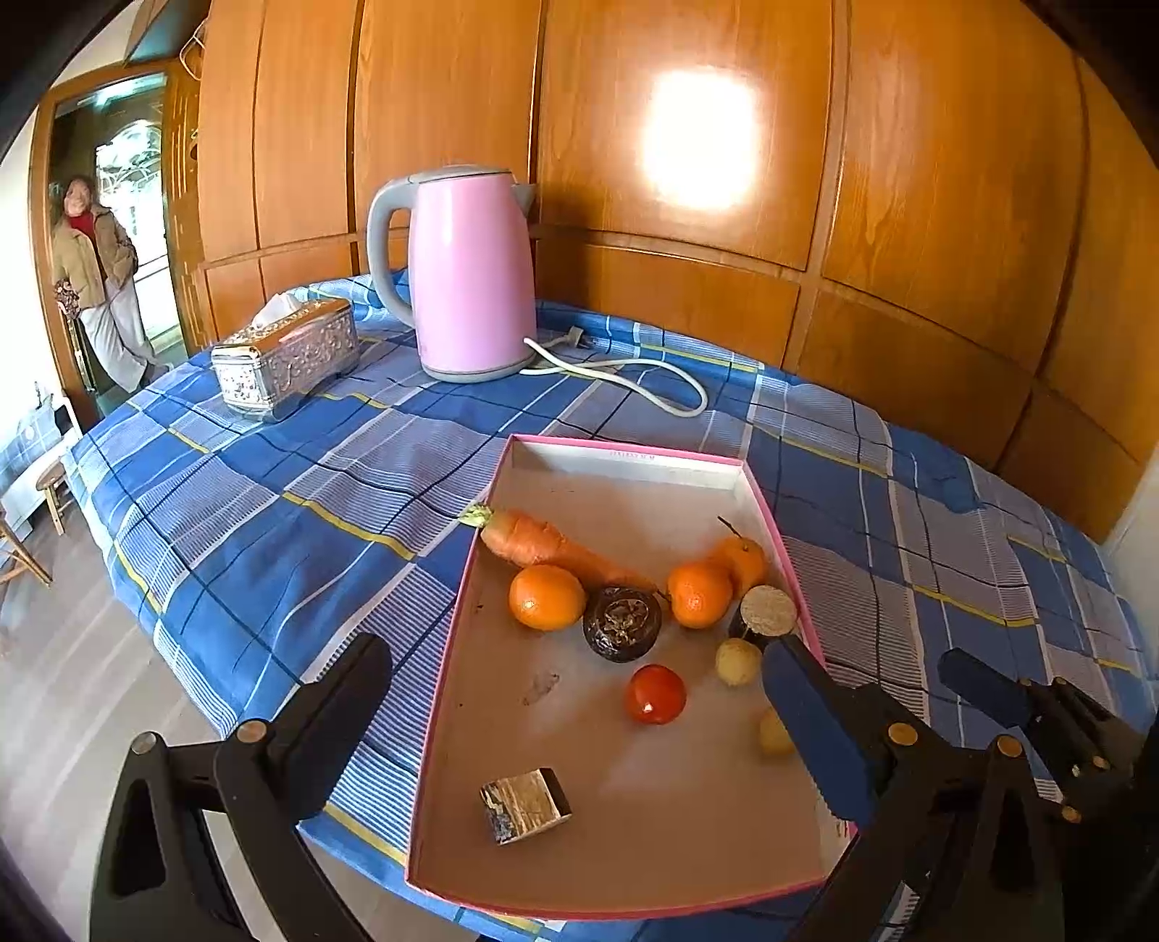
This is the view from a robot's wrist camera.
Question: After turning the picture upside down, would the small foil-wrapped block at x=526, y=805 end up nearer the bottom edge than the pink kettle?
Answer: No

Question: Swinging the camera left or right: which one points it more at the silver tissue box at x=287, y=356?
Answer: Left

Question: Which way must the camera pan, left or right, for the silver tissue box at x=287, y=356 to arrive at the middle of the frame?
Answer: Left

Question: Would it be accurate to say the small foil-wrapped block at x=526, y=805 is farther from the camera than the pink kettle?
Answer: No

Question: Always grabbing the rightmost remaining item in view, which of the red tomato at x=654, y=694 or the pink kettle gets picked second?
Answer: The pink kettle

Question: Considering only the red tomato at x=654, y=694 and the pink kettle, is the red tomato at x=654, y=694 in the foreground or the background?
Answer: The foreground

